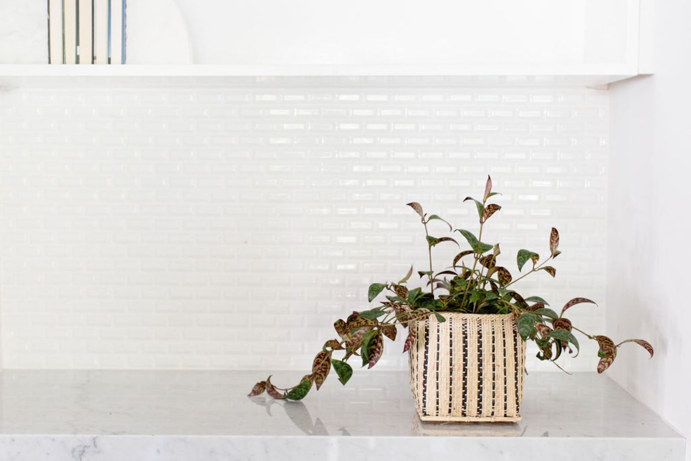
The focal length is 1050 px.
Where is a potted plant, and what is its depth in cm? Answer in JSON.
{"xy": [457, 331], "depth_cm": 145.5}
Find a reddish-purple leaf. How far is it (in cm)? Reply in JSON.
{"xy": [321, 368], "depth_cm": 146.4}
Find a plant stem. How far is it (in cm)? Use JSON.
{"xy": [430, 256], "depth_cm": 151.2}
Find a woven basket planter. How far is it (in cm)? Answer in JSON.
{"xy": [467, 368], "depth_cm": 145.5}
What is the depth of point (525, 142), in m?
1.73
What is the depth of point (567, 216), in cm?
173.9
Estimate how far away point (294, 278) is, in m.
1.75
